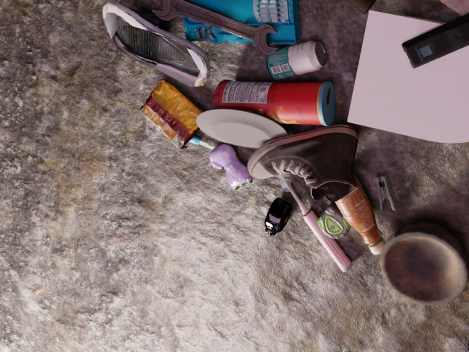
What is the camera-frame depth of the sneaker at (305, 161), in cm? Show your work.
Edges: (247, 163), (353, 163)
Actual size across the view ≈ 19.8 cm
Apparent size = 353 - 247 = 106 px
Focal length ≈ 650 px
Depth = focal length · actual size / apparent size = 650 · 19.8 / 106 = 121.4 cm
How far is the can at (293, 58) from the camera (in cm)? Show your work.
Edges: (267, 67), (326, 53)
Actual size across the view ≈ 11.1 cm
Apparent size = √((326 - 267)² + (67 - 53)²) = 61 px
Depth = focal length · actual size / apparent size = 650 · 11.1 / 61 = 118.3 cm
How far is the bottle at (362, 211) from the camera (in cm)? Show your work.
Edges: (347, 194), (381, 252)
Actual size across the view ≈ 12.8 cm
Apparent size = √((381 - 347)² + (252 - 194)²) = 67 px
Depth = focal length · actual size / apparent size = 650 · 12.8 / 67 = 124.2 cm
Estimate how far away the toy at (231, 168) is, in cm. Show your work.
Edges: (216, 146), (242, 185)
Actual size across the view ≈ 9.6 cm
Apparent size = √((242 - 216)² + (185 - 146)²) = 47 px
Depth = focal length · actual size / apparent size = 650 · 9.6 / 47 = 132.8 cm
